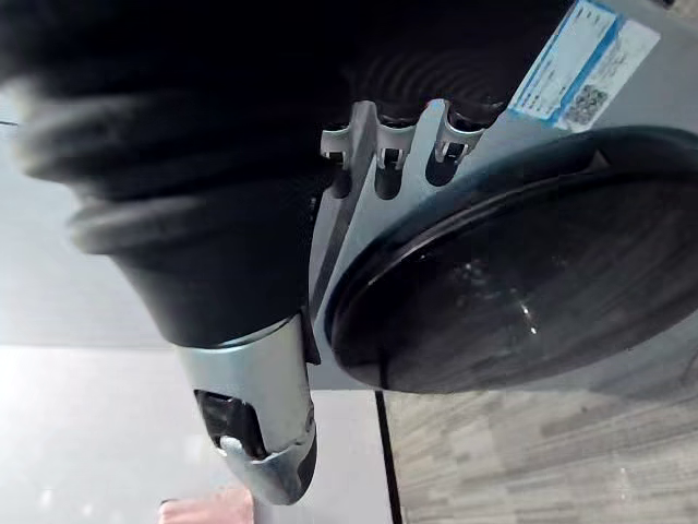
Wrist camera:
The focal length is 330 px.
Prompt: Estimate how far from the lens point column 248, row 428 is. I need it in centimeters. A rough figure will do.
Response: 7 centimeters

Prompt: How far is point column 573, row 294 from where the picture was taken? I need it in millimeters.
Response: 307 millimeters

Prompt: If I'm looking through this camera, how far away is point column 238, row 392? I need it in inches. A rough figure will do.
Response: 3 inches

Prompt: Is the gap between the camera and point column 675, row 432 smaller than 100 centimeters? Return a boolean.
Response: true

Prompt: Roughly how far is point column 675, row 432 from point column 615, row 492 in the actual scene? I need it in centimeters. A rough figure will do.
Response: 18 centimeters

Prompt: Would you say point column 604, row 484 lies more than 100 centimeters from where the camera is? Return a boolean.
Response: false

